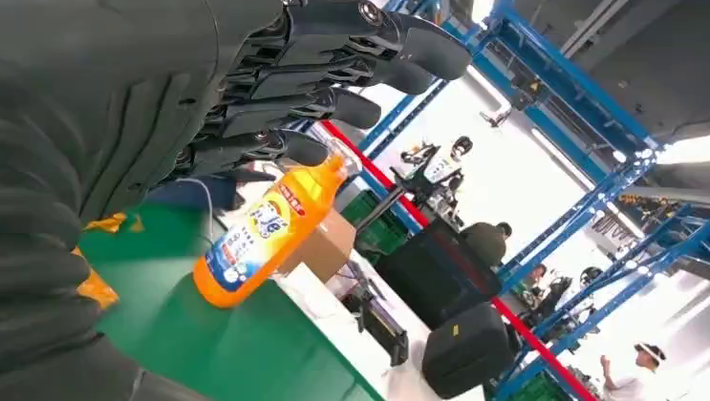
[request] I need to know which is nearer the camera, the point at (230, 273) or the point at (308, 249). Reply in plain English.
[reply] The point at (230, 273) is nearer the lens.
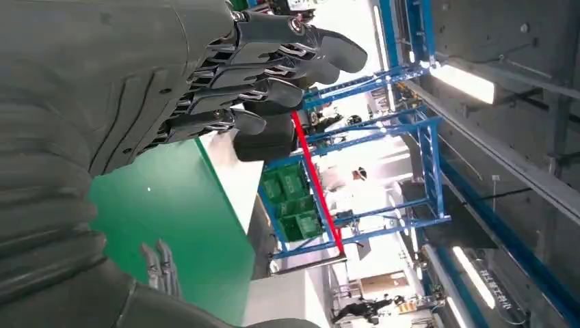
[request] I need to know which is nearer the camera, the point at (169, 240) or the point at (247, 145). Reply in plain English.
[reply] The point at (169, 240) is nearer the lens.
